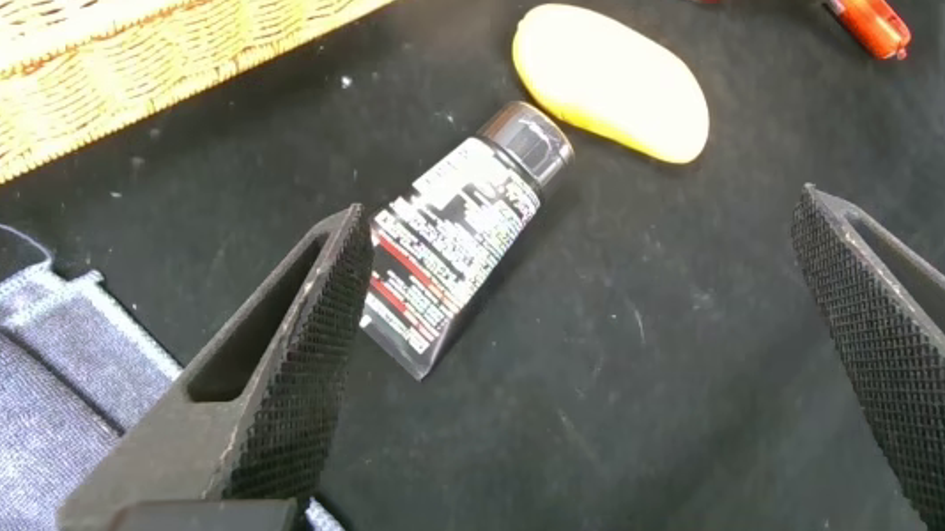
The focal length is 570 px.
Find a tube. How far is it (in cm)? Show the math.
Location: (459, 246)
Endpoints: (373, 337), (528, 106)
Span in the image = sqrt((528 - 373)^2 + (337 - 106)^2) = 278 px
Physical span: about 13.0 cm
Depth = focal length * physical span / span in the image = 570 * 13.0 / 278 = 26.7 cm
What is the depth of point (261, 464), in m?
0.073
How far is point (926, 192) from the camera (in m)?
0.406
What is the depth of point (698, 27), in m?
0.389
